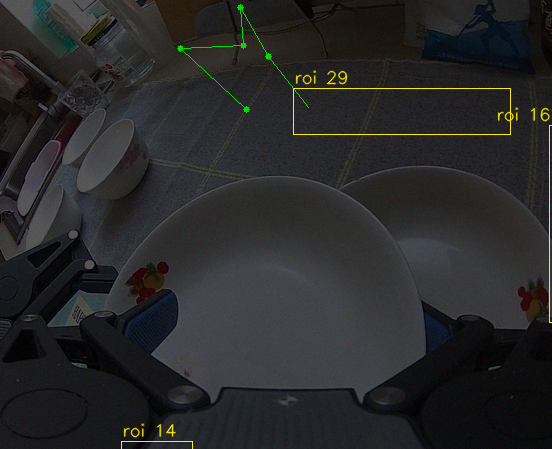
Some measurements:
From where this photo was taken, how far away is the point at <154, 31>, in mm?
Roughly 519 mm
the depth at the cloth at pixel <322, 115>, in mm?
Roughly 313 mm
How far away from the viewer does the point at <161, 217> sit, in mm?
Roughly 360 mm
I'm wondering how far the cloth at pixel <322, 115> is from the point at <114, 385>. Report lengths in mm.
Roughly 300 mm
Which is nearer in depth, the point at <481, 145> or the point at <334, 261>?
The point at <334, 261>
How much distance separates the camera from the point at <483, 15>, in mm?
Roughly 213 mm
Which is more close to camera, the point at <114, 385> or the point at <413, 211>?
The point at <114, 385>
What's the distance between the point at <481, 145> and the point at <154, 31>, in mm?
Roughly 557 mm
